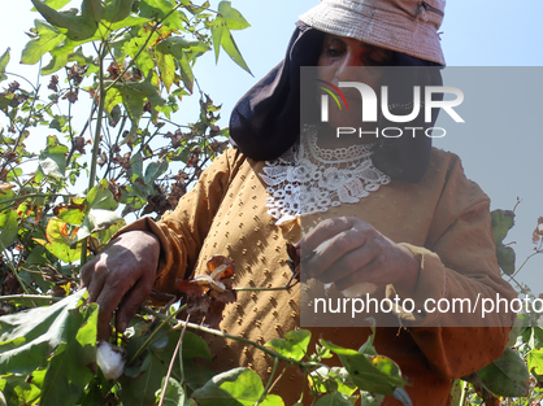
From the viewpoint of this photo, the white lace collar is 1.49 m away.
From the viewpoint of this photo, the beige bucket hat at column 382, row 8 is 1.43 m away.
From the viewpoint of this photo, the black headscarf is 1.52 m away.
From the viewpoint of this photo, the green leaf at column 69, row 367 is 1.00 m away.
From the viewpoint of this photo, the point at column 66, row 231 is 1.26 m away.
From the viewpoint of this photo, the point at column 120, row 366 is 1.08 m away.
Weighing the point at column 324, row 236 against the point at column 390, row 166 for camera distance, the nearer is the point at column 324, row 236.
